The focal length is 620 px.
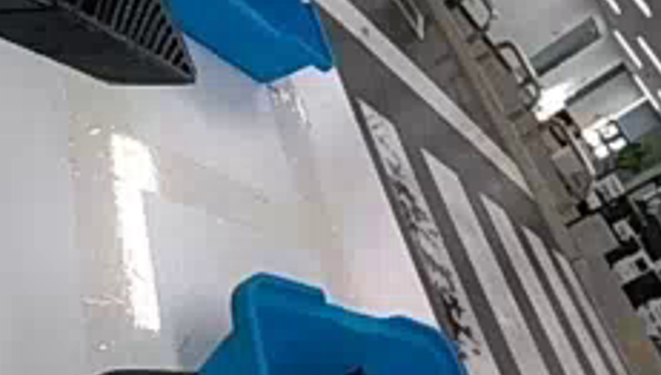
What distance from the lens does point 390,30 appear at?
569.0 centimetres

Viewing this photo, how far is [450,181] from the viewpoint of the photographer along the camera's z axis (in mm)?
4322

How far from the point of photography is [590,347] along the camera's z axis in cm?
504.7

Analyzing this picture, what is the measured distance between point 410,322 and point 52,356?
0.815 feet

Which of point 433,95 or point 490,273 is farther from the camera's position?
point 433,95

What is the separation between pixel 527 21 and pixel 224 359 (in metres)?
8.186

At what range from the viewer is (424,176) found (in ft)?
12.705

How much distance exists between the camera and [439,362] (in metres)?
0.480

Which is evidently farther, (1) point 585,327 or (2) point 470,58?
(2) point 470,58

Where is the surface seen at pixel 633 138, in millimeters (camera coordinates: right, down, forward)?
(3800, -622, 7421)

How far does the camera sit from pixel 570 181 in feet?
25.070

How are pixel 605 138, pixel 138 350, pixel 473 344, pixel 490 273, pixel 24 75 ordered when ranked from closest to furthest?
pixel 138 350 < pixel 24 75 < pixel 473 344 < pixel 490 273 < pixel 605 138

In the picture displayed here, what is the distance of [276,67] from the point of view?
654 mm

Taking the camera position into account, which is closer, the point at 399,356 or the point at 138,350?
the point at 138,350

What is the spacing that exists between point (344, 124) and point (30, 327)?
563mm

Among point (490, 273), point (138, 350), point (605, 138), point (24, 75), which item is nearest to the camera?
point (138, 350)

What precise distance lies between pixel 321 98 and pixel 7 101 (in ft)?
1.508

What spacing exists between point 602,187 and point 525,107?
1423 mm

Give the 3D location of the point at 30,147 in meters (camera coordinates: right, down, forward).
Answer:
(-0.171, -0.022, 0.383)

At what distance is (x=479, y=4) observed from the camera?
793.5 centimetres

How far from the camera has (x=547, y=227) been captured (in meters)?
6.718

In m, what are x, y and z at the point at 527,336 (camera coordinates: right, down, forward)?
(1.241, 0.936, 3.747)

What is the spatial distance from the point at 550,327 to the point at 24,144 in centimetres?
444.6
